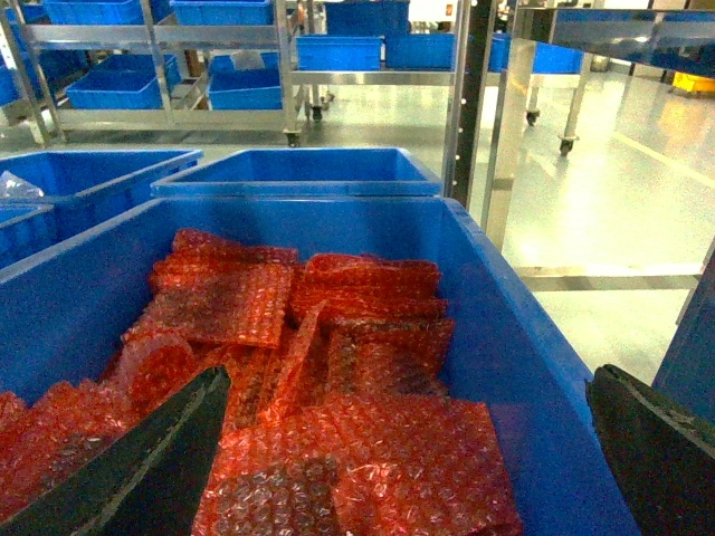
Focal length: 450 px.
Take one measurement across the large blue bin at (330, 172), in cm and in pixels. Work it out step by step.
Physical size ≈ 34.8 cm
Edge pixels: (181, 172), (431, 172)
Size in pixels = 431 − 181 = 250 px
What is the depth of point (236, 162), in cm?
83.5
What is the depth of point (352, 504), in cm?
21.5
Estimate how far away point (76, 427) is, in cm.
25.0
